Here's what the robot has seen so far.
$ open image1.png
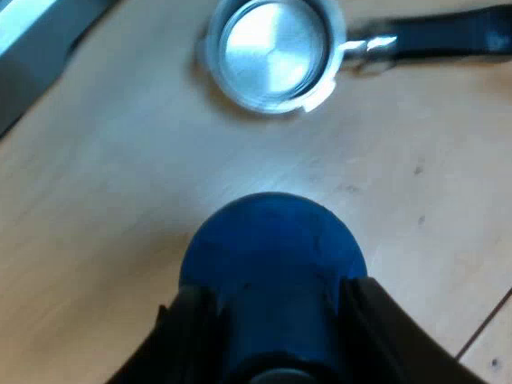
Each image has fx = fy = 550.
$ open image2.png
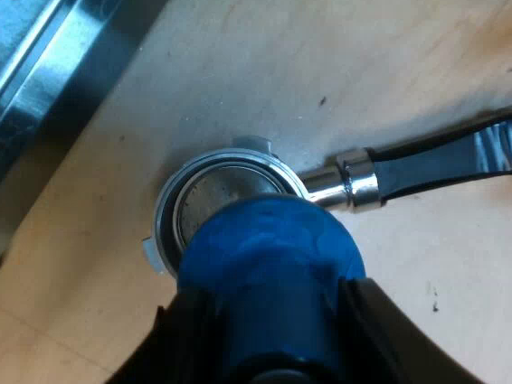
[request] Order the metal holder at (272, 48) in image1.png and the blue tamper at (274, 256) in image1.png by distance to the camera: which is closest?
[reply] The blue tamper.
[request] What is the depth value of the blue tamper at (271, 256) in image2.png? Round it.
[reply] 0.13 m.
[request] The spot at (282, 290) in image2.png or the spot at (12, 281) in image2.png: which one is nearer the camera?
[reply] The spot at (282, 290) in image2.png.
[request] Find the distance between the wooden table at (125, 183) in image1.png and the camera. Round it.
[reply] 0.28 m.
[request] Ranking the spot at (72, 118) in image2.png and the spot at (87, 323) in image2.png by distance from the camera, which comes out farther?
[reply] The spot at (87, 323) in image2.png.
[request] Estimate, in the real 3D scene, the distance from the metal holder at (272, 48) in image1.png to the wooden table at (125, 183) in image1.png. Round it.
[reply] 0.10 m.
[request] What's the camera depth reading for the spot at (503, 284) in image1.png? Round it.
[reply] 0.30 m.
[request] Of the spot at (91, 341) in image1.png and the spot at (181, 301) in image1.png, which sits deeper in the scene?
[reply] The spot at (91, 341) in image1.png.
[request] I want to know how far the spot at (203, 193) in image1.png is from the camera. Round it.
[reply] 0.28 m.
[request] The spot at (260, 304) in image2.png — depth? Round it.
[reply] 0.10 m.
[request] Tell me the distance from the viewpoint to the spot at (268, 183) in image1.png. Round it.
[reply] 0.29 m.
